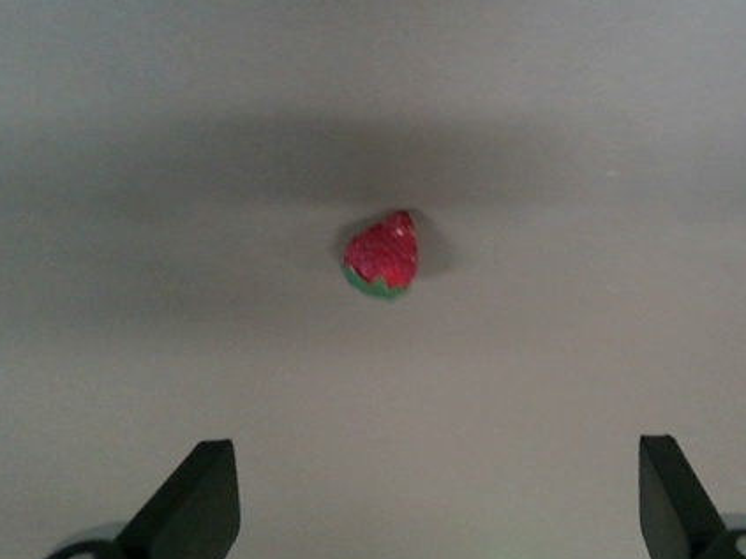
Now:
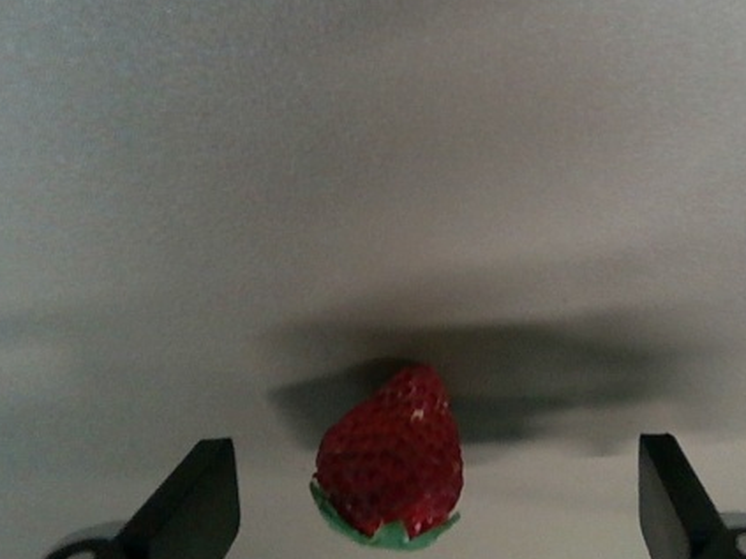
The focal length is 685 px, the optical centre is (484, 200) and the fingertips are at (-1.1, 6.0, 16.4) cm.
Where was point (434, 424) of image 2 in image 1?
[411, 238]
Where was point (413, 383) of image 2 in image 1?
[403, 217]
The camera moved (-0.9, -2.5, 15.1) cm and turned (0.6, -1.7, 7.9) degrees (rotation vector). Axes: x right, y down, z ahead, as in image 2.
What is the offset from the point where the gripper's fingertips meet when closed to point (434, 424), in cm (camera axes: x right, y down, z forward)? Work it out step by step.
Same point in image 1: (411, 238)
Lens distortion: small
With the camera's turn undone = (411, 238) rotated by (-0.6, 1.7, -7.9) degrees = (438, 253)
Shift in y = 253 - 424 = -171 px
Pixels from centre = 253 - 200 = 53 px
Depth = (focal length * move down - pixels from centre * move ahead) / shift = (685 * (-2.5) - 53 * 15.1) / (-171) = (-1712.5 - 800.3) / (-171) = -2512.8 / (-171) = 14.7 cm
Right of the camera = (x - centre x) * depth / focal length = (434 - 484) * 14.7 / 685 = -1.1 cm
Down from the camera = (y - centre y) * depth / focal length = (424 - 200) * 14.7 / 685 = 4.8 cm
Offset = (right, down, depth) - fingertips = (-1.1, 4.8, 14.7) - (-1.1, 6.0, 16.4) = (0.0, -1.2, -1.7) cm
Between the fingers? maybe
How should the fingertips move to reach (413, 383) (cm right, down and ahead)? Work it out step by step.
Same point in image 1: (403, 217)
Lens distortion: small
With the camera's turn undone = (403, 217) rotated by (-0.6, 1.7, -7.9) degrees = (427, 234)
Shift in y = 234 - 383 = -149 px
Pixels from centre = 234 - 200 = 34 px
Depth = (focal length * move down - pixels from centre * move ahead) / shift = (685 * (-2.5) - 34 * 15.1) / (-149) = (-1712.5 - 513.4) / (-149) = -2225.9 / (-149) = 14.9 cm
Right of the camera = (x - centre x) * depth / focal length = (413 - 484) * 14.9 / 685 = -1.5 cm
Down from the camera = (y - centre y) * depth / focal length = (383 - 200) * 14.9 / 685 = 4.0 cm
Offset = (right, down, depth) - fingertips = (-1.5, 4.0, 14.9) - (-1.1, 6.0, 16.4) = (-0.4, -2.0, -1.5) cm
Between the fingers? no
